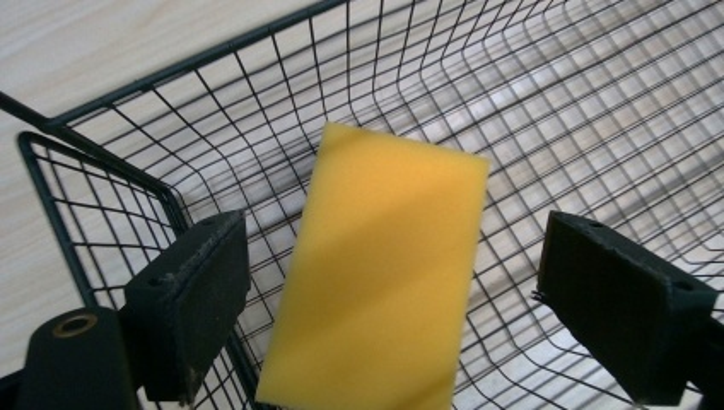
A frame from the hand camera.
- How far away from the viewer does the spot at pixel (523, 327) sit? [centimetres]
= 16.9
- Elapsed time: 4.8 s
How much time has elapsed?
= 4.8 s
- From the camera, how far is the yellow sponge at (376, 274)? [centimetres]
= 13.7
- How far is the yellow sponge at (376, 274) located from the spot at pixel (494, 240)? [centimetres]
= 7.0
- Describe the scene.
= A yellow, rectangular, foam-like block lies in a dark wire basket on a pale wood-look surface. Two black gripper fingers reach in from the lower left and right edges, on either side of the block.
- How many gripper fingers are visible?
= There are two gripper fingers visible.
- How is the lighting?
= Soft, with faint shadows
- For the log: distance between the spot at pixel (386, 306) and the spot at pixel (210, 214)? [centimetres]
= 9.3
